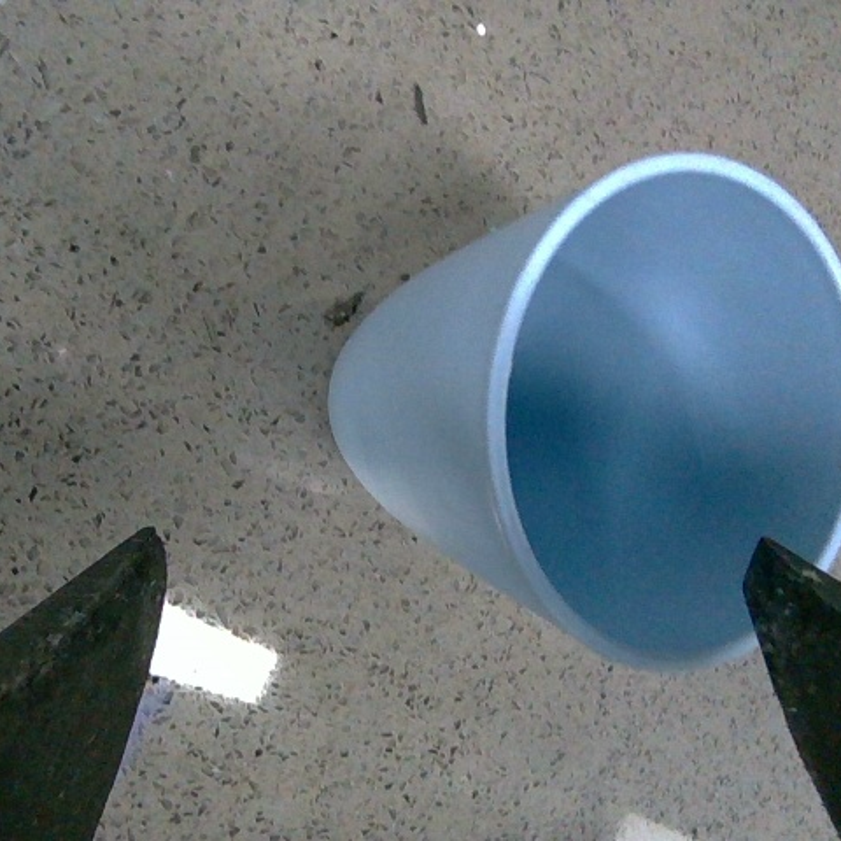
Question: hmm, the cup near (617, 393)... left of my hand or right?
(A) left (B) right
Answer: (B)

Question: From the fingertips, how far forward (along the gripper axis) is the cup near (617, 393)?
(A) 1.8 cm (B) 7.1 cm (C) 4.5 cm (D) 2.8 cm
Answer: (B)

